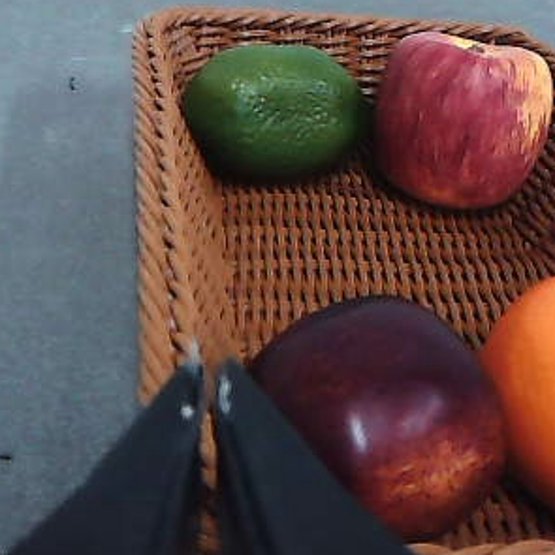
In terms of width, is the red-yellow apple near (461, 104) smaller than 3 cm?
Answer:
no
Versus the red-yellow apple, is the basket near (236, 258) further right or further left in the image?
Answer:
left
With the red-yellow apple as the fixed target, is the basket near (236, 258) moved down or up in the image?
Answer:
up
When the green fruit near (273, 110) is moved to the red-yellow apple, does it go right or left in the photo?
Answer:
right
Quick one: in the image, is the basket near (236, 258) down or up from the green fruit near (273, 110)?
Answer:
down
